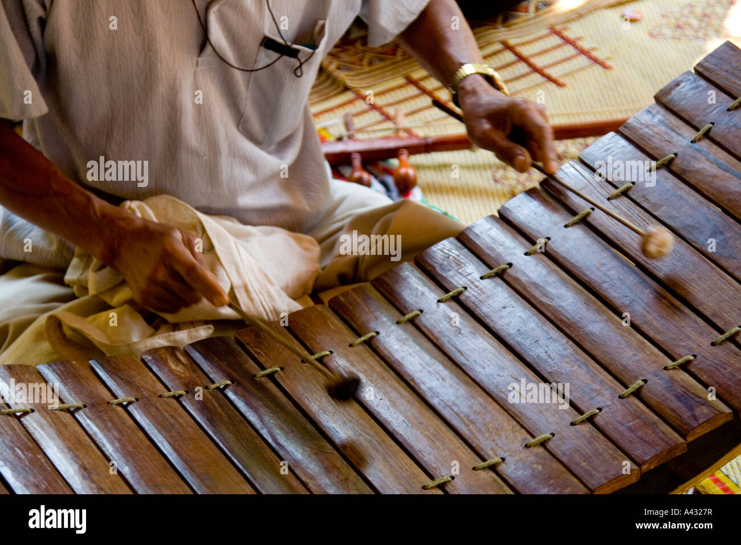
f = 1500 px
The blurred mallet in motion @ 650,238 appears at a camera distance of 1.622m.
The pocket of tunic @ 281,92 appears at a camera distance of 1.748m.
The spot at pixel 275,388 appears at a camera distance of 1.538m.
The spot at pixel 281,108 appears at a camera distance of 1.763m.
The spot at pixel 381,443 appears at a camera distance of 1.501m.
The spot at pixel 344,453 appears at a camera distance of 1.490m.
